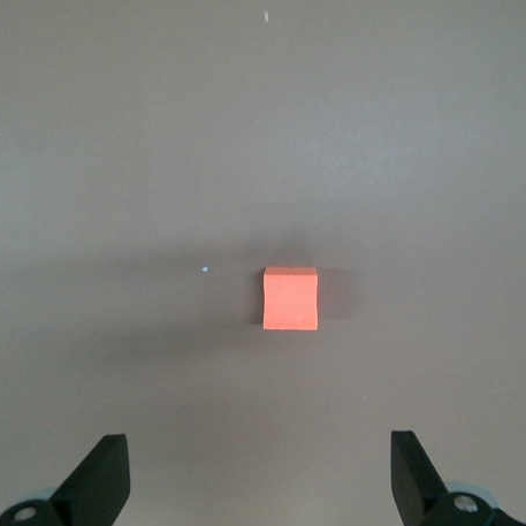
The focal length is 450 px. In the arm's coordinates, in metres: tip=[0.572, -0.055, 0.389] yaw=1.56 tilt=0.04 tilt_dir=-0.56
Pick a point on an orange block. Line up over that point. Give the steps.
Orange block: pixel (290, 287)
Spot straight below the gripper: (283, 286)
Gap right in the picture ~ 0.009 m
Gap up in the picture ~ -0.001 m
Picture right, in the arm's axes = (cos(yaw), sin(yaw)) = (cos(1.56), sin(1.56)) = (0.011, 1.000)
Picture up, in the arm's axes = (-sin(yaw), cos(yaw)) = (-1.000, 0.011)
Move = gap right * picture right + gap up * picture up = 0.009 * (0.011, 1.000) + (-0.001) * (-1.000, 0.011) = (0.001, 0.009) m
New position = tip + move = (0.572, -0.055) + (0.001, 0.009) = (0.573, -0.046) m
Distance to move = sqrt(0.001**2 + 0.009**2) = 0.009 m
Lined up already (within 0.02 m)? 0.009 < 0.02, so yes
